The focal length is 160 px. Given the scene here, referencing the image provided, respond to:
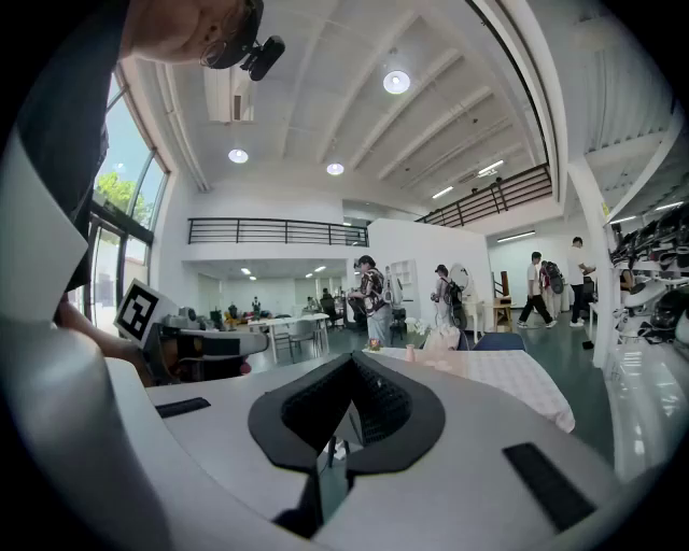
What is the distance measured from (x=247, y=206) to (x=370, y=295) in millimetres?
5011

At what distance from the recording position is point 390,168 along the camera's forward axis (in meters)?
6.097

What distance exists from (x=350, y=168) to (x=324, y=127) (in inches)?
89.23

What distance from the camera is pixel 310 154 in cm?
519.8

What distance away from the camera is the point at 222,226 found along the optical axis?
4.147 metres

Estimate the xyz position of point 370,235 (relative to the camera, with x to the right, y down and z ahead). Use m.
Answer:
(0.878, -1.473, 6.014)

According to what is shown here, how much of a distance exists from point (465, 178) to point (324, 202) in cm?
646.6

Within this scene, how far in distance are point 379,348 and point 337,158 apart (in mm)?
6921

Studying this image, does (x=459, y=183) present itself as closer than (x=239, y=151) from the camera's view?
No

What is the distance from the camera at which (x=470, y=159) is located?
4.989m

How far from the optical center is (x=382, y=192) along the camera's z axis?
698.2 cm

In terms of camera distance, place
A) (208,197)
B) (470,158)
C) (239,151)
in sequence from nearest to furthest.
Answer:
(239,151) → (208,197) → (470,158)

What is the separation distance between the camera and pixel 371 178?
22.278 feet

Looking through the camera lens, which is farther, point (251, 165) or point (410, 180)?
point (410, 180)

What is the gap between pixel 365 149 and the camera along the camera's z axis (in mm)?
5092

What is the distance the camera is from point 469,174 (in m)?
5.585

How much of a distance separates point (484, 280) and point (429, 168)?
584.1 centimetres

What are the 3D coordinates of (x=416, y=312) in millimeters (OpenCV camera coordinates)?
(1845, 1043, 4134)

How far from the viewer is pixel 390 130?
444.8 centimetres

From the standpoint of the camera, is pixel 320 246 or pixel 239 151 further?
pixel 320 246

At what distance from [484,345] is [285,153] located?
23.502 ft

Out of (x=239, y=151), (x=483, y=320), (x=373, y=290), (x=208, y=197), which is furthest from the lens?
(x=208, y=197)

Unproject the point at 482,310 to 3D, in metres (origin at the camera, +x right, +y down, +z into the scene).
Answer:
(2.590, 0.700, 2.552)
